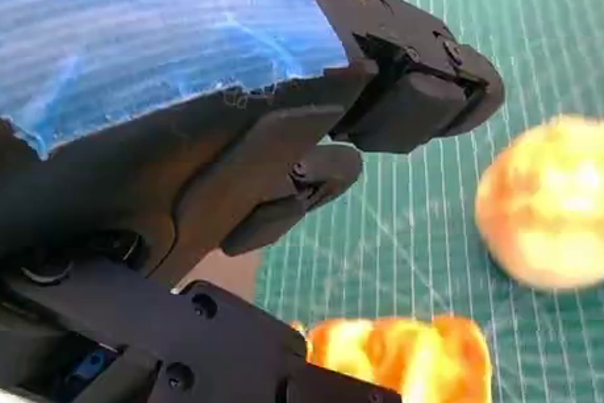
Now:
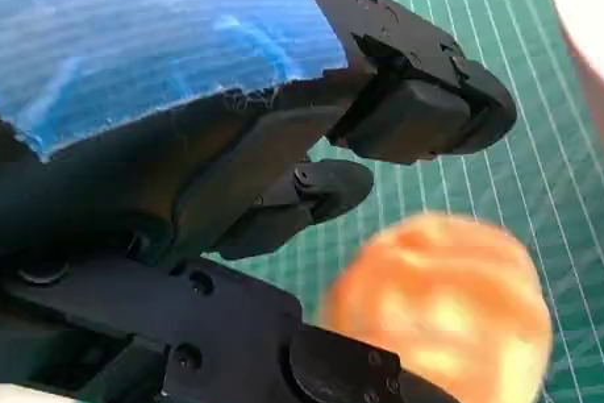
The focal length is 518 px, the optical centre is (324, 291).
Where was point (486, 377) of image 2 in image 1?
out of view
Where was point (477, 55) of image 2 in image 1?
[585, 14]
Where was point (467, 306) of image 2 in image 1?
[603, 174]
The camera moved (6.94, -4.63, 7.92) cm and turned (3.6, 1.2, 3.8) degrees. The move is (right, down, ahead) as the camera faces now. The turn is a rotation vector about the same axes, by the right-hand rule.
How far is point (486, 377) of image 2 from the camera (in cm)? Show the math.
Match in image 1: out of view, so can't triangulate
Estimated depth: about 13.4 cm
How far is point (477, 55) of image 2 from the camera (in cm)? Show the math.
Match in image 1: (585, 14)
Lens distortion: small
Corrected for the turn = (585, 14) rotated by (-3.6, -1.2, -3.8) degrees = (547, 42)
Disparity in x = 547 - 477 = 70 px
Pixels from centre = 547 - 324 = 223 px
Depth = (focal length * move right - pixels from centre * move ahead) / disparity = (518 * 6.94 - 223 * 7.92) / 70 = (3594.92 - 1766.16) / 70 = 1828.76 / 70 = 26.1 cm
